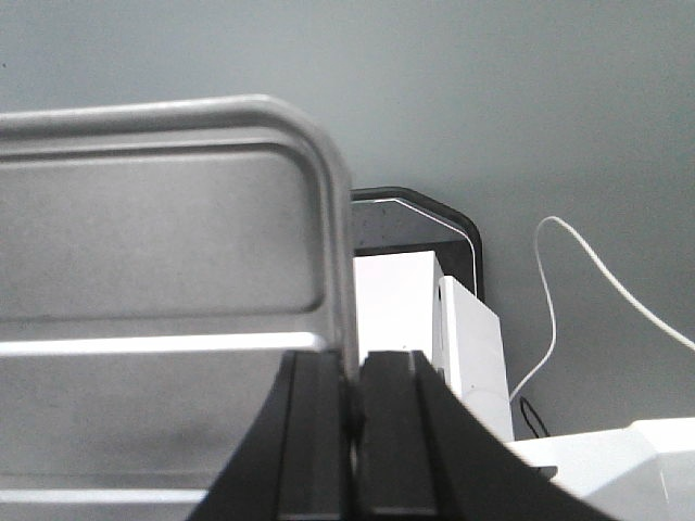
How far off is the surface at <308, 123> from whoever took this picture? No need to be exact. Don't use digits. Twelve centimetres.
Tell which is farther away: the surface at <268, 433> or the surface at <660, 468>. The surface at <660, 468>.
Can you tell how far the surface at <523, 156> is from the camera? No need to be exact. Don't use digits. Eighty-nine centimetres.
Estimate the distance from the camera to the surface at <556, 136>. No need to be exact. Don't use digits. Eighty-eight centimetres.
